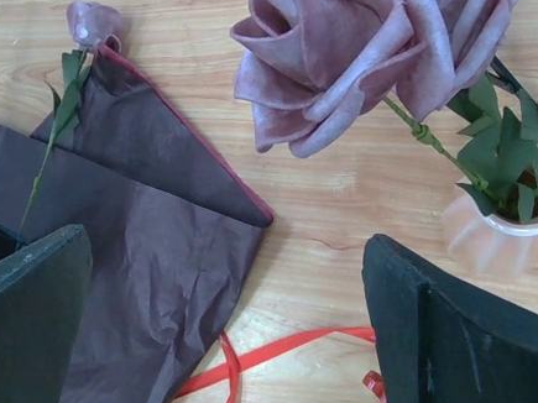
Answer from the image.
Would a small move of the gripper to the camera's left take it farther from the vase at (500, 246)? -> yes
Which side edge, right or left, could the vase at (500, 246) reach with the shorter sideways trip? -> right
